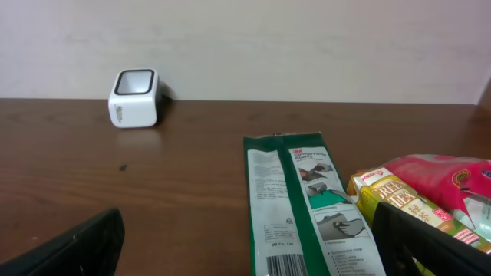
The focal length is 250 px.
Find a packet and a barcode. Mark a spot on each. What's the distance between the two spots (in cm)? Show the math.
Packet: at (312, 241), depth ≈ 26.2 cm
Barcode: at (285, 264), depth ≈ 23.9 cm
Offset across the image ≈ 3.5 cm
Depth offset = 26.2 − 23.9 = 2.3 cm
Straight-line distance = √(offset across the image² + depth offset²) = √(3.5² + 2.3²) = 4.2 cm
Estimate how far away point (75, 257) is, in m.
0.069
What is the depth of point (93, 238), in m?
0.076
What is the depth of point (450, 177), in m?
0.268
